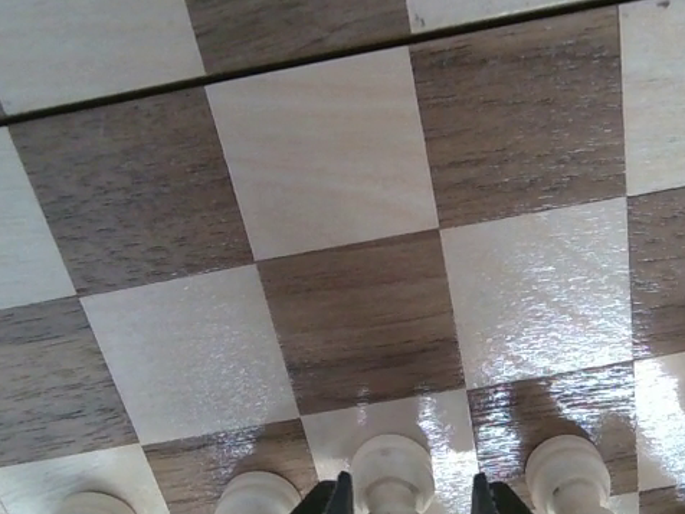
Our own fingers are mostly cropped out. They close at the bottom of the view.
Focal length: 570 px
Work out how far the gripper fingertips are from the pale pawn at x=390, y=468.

Around 0.8 cm, I'd say.

